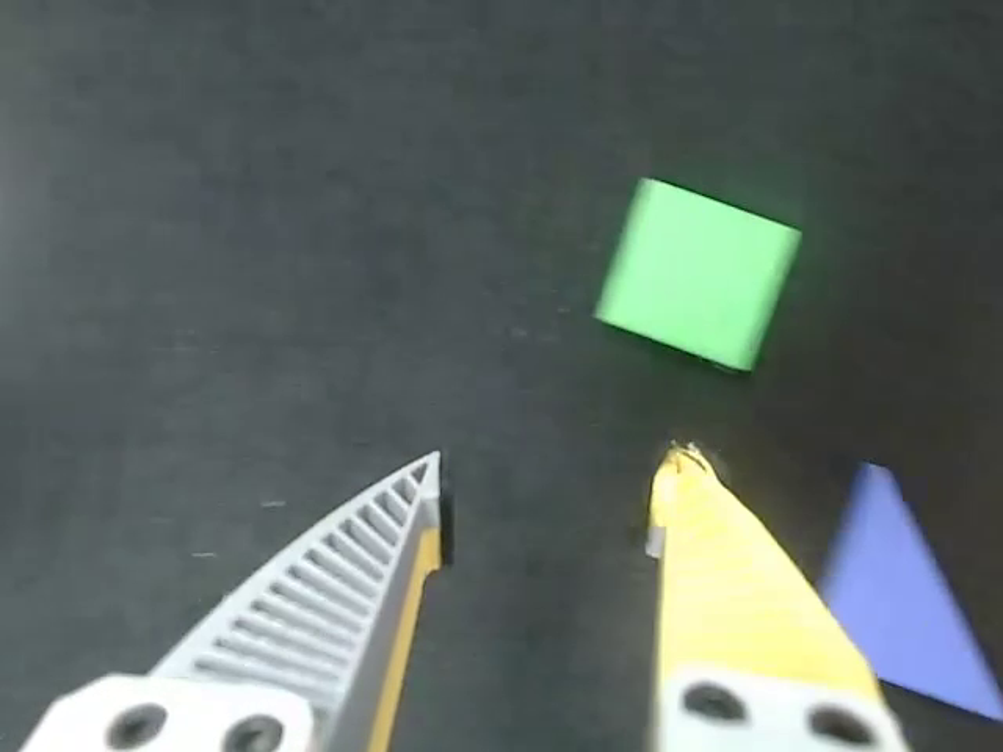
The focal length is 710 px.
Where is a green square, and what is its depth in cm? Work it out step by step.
Pixel: (696, 274)
Endpoints: (670, 347), (723, 202)
Apparent size = √((723 − 670)² + (347 − 202)²) = 154 px
Physical size ≈ 3.5 cm
Distance from the camera = focal length × physical size ÷ apparent size = 710 × 3.5 ÷ 154 = 16.1 cm
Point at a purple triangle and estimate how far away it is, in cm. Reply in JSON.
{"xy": [903, 594], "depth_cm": 17.0}
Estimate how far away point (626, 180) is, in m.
0.17
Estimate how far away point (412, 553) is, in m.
0.11
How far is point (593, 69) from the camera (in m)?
0.17
